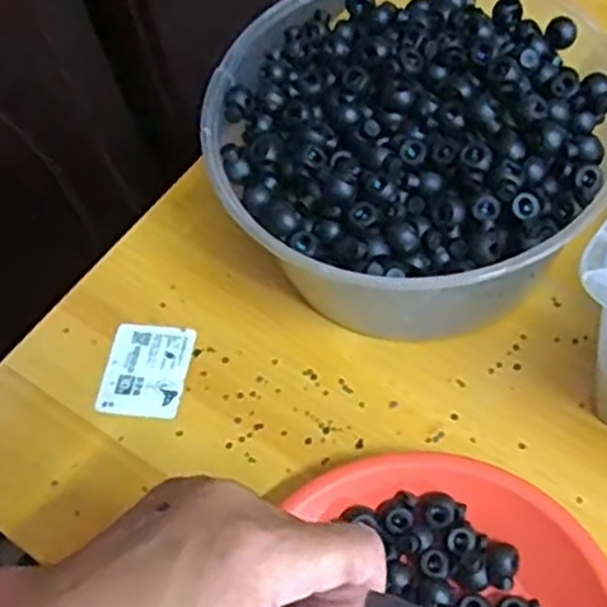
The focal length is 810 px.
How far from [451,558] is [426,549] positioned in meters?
0.013

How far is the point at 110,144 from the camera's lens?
2.392 feet

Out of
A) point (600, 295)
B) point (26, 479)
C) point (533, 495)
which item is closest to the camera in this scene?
point (600, 295)

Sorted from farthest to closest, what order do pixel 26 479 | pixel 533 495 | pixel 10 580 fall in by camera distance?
pixel 26 479 → pixel 533 495 → pixel 10 580

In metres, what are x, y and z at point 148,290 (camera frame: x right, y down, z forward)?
(-0.096, -0.007, 0.511)

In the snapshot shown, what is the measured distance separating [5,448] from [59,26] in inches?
13.53

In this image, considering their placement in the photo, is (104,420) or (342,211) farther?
(104,420)

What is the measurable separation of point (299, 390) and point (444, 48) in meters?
0.209

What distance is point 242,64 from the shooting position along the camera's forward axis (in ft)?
1.567

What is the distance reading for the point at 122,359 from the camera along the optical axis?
0.490 metres

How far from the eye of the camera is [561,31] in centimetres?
45.5

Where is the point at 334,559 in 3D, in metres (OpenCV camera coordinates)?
(0.010, 0.088, 0.271)

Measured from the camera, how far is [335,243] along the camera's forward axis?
0.426 metres

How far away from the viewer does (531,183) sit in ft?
1.354

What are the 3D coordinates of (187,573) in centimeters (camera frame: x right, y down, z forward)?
(-3.8, 8.8, 26.2)

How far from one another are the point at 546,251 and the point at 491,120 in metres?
0.084

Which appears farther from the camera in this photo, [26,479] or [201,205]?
[201,205]

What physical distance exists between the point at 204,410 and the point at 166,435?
0.026 metres

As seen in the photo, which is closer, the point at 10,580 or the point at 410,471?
the point at 10,580

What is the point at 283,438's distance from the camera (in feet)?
1.484

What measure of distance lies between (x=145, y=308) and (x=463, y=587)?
25.3 cm

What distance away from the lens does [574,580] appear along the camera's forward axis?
0.375 metres

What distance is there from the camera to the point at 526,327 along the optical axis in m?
0.467
